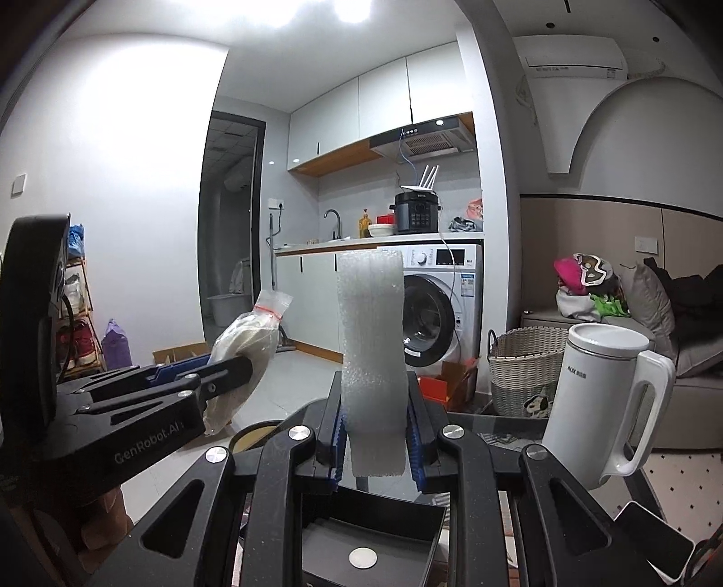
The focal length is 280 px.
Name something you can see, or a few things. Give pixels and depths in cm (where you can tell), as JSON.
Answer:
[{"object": "white electric kettle", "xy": [601, 407], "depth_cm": 24.4}, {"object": "folded white foam sheet", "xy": [372, 357], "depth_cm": 9.7}, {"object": "wicker basket", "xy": [524, 370], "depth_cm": 94.4}, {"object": "glass table", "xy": [506, 427]}, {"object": "phone", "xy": [651, 542]}]

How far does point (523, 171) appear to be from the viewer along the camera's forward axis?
1.47 m

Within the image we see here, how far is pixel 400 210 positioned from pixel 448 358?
2.935 feet

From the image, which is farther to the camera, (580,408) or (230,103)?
(230,103)

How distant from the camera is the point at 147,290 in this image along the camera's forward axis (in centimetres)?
107.7

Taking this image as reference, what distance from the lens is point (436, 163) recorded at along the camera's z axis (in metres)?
1.87

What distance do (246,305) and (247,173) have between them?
1.24 metres

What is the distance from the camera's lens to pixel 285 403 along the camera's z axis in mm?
1445

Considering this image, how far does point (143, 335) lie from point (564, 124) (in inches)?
110.73

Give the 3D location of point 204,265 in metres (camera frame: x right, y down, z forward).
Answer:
(-1.434, -0.400, 1.991)

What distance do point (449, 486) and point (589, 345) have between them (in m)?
0.32

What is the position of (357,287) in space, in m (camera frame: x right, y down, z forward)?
(-0.007, -0.009, 0.102)

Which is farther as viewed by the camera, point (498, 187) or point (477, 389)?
point (477, 389)

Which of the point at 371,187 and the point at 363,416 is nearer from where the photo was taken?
the point at 363,416

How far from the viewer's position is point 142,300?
3.475 ft

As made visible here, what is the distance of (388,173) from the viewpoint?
6.969 feet

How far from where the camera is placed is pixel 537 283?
155.5cm

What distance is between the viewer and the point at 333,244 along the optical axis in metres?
1.92
